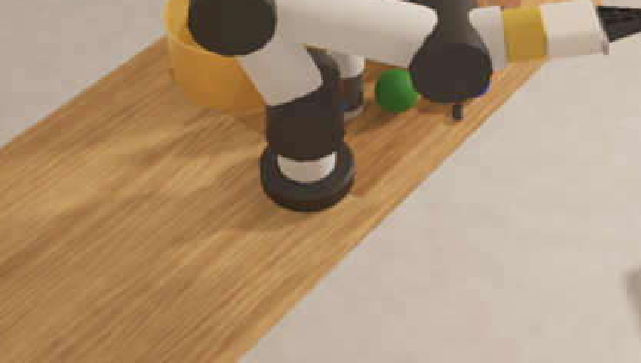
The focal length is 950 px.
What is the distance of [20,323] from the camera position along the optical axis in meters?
1.21

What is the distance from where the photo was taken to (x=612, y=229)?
2.43 metres

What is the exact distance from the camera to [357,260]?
2.39 m

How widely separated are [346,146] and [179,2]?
0.36 meters

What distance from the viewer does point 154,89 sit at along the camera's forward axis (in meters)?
1.48

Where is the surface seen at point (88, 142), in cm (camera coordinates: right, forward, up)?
(-34.2, 140.6, 5.8)

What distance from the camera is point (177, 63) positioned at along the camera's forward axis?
1418mm

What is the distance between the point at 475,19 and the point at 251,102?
415mm

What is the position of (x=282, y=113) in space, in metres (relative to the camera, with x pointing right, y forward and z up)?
(-0.047, 1.173, 0.085)

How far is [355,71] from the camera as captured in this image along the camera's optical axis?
135.4cm

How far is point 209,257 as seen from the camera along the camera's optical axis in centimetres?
126.7

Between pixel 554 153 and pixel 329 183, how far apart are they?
1.45 m

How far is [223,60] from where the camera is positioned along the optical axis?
1.36 meters

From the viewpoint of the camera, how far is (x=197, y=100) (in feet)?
4.75

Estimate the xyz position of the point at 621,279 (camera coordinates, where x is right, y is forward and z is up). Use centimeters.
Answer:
(73.1, 233.5, -23.5)
